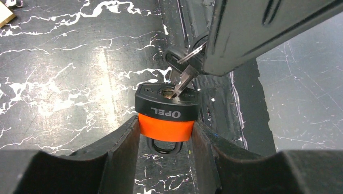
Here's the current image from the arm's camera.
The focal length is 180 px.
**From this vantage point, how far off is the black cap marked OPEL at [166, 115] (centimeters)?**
12 cm

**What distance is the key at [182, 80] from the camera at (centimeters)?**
12 cm

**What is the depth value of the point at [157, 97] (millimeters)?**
117 mm

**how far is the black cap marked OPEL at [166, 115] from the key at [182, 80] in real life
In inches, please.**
1 in

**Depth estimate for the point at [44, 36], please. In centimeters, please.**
28 cm

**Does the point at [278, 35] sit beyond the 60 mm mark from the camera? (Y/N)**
Y

